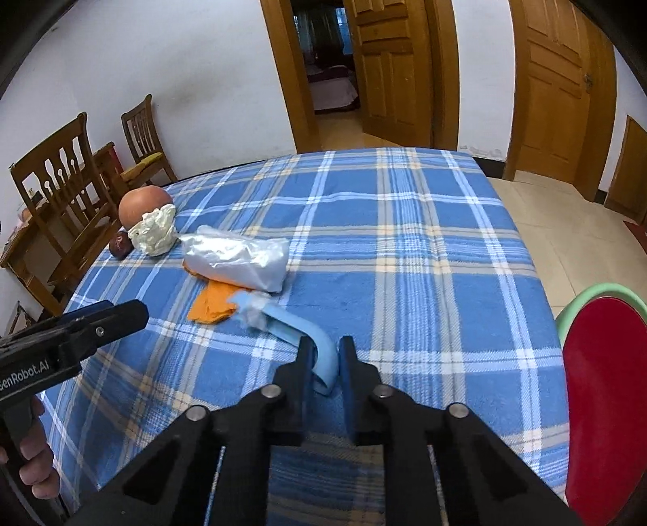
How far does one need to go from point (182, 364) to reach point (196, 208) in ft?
0.692

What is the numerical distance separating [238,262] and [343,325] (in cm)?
7.1

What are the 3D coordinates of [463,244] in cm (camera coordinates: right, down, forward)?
(10.3, -2.7, 16.1)

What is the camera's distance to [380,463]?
0.089 meters

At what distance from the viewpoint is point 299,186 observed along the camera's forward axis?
253mm

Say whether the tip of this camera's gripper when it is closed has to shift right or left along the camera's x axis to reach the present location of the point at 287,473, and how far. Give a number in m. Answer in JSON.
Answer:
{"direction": "left", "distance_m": 0.019}

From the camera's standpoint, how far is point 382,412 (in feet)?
0.235

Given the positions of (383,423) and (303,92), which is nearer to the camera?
(383,423)

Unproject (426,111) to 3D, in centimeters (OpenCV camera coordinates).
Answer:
(66.1, -109.1, 122.7)

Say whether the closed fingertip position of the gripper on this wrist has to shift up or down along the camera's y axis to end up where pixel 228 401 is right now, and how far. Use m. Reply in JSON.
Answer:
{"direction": "down", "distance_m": 0.031}

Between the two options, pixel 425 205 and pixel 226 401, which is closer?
pixel 226 401

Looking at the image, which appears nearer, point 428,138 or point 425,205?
point 425,205

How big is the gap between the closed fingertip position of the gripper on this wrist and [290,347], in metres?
0.022

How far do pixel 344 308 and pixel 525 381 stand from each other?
0.117 m

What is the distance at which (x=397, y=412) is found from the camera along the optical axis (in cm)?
6.7

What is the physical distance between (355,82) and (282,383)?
11.522 ft

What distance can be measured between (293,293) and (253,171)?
0.231m

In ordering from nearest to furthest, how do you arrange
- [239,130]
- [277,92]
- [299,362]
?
1. [299,362]
2. [277,92]
3. [239,130]

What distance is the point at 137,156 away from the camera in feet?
4.488

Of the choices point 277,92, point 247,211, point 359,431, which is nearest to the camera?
point 359,431

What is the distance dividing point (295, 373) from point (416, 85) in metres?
1.777

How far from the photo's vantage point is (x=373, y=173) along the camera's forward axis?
246 mm

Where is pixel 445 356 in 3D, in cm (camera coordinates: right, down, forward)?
(6.4, 3.9, 11.6)

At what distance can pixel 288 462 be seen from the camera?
96 mm

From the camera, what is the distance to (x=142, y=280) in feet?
0.679

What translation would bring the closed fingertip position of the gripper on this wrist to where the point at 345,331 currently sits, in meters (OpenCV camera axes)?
(0.011, -0.008, 0.009)

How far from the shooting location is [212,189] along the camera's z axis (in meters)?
0.304
